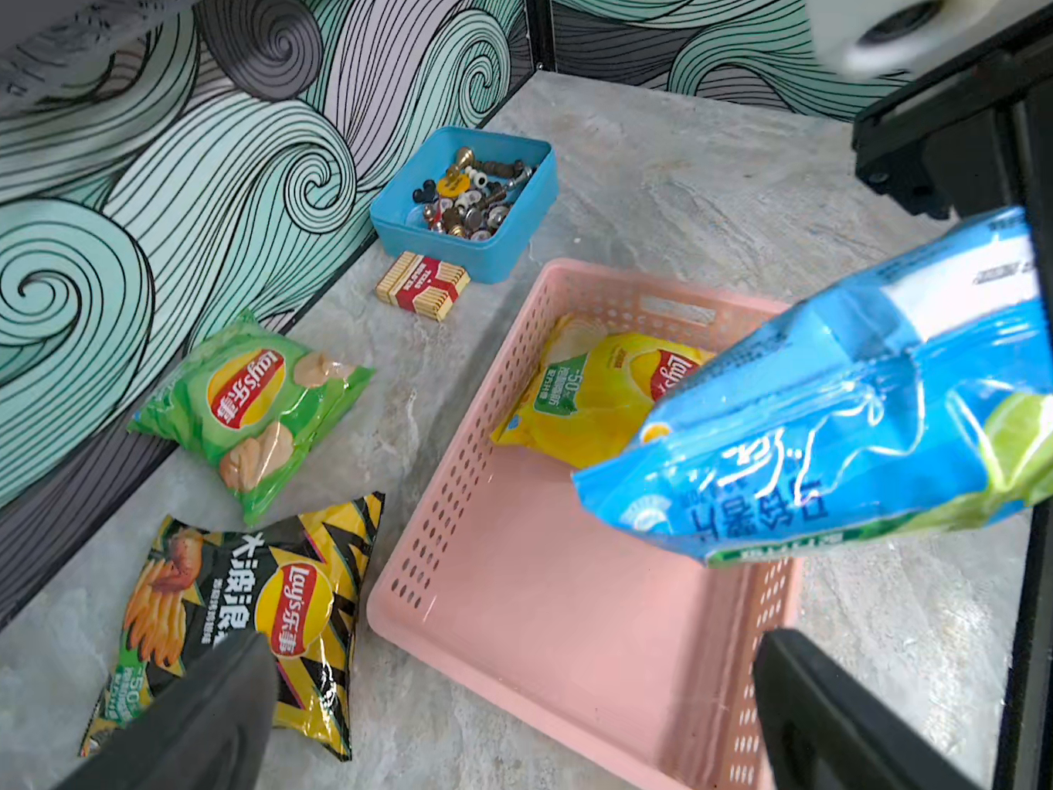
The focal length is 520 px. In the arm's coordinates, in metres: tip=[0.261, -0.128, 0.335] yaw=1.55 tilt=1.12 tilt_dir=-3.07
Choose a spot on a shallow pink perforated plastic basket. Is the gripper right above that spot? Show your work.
Shallow pink perforated plastic basket: at (579, 624)
Spot straight below the gripper: (606, 740)
Error right in the picture ~ -0.017 m
Error up in the picture ~ 0.073 m
Picture right, in the arm's axes = (cos(yaw), sin(yaw)) = (cos(1.55), sin(1.55)) = (0.021, 1.000)
Picture up, in the arm's axes = (-sin(yaw), cos(yaw)) = (-1.000, 0.021)
Move = error right * picture right + error up * picture up = -0.017 * (0.021, 1.000) + 0.073 * (-1.000, 0.021) = (-0.073, -0.015) m
New position = tip + move = (0.261, -0.128) + (-0.073, -0.015) = (0.188, -0.143) m
Distance to move = sqrt((-0.073)**2 + (-0.015)**2) = 0.075 m
Lined up (within 0.02 m)? 0.075 >= 0.02, so no
